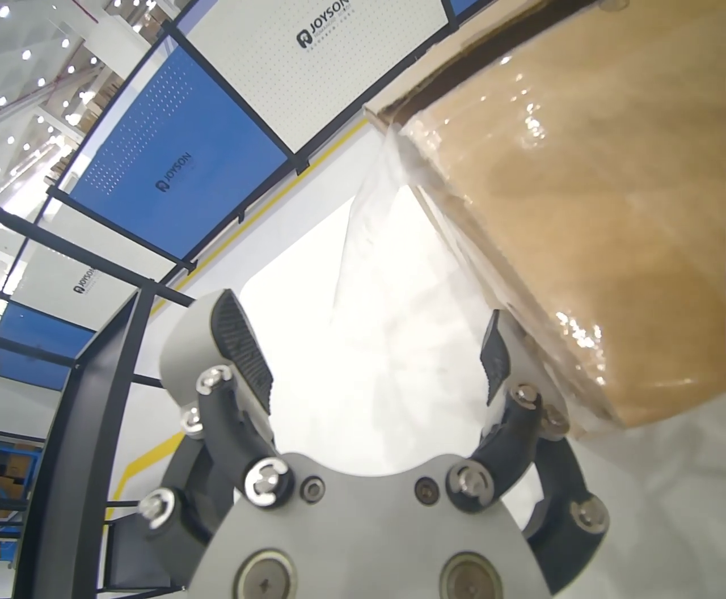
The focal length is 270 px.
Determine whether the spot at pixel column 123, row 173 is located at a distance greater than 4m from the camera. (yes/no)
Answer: no
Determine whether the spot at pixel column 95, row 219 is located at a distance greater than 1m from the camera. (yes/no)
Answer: yes
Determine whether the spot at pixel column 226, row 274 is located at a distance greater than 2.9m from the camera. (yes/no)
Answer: no
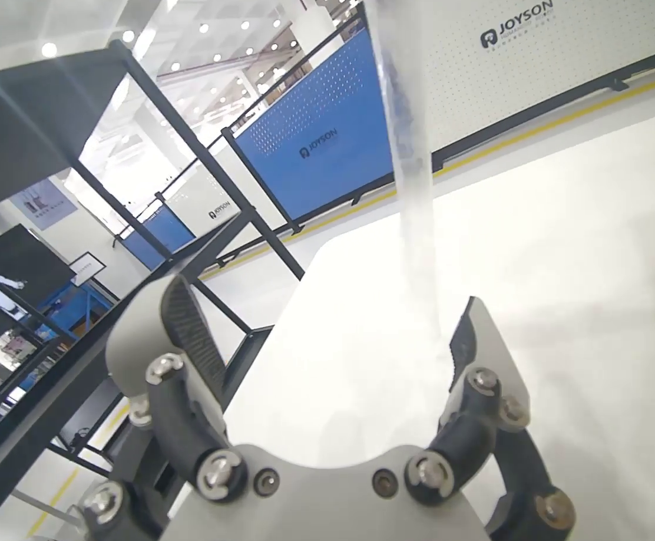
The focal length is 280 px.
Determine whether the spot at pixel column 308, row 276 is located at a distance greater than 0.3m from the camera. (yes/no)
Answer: yes
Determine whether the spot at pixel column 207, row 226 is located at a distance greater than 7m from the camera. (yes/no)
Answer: no
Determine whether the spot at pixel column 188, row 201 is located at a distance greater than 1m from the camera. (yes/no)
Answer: yes
